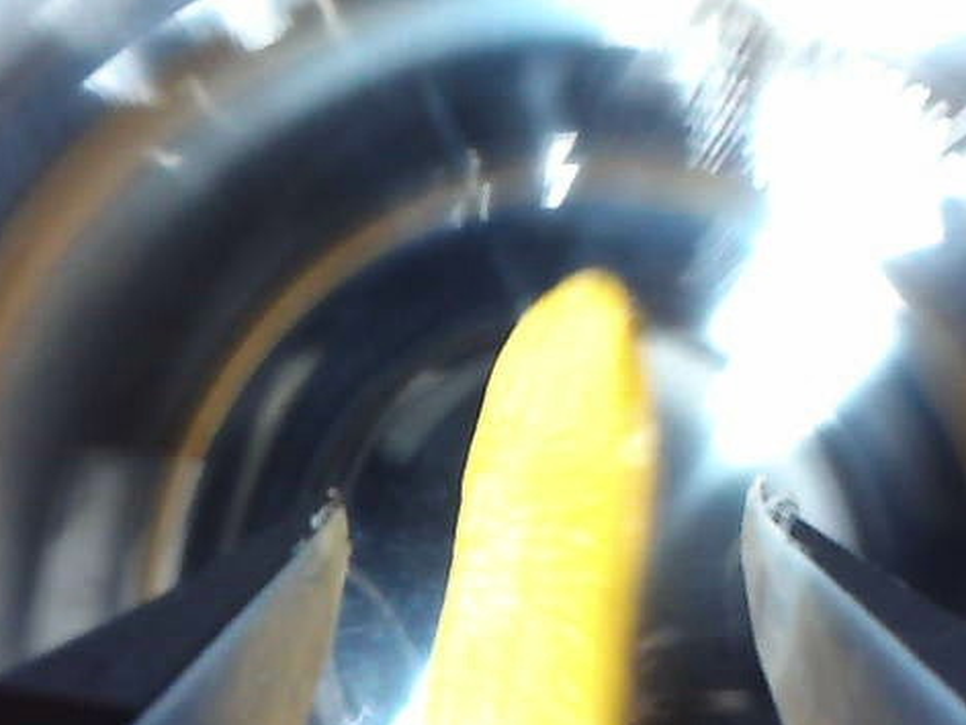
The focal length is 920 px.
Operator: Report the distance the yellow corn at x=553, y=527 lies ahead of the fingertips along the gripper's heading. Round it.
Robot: Approx. 4 centimetres.
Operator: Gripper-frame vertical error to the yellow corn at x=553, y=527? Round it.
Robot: Down 2 centimetres.
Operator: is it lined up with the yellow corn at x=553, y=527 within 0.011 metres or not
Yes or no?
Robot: No.
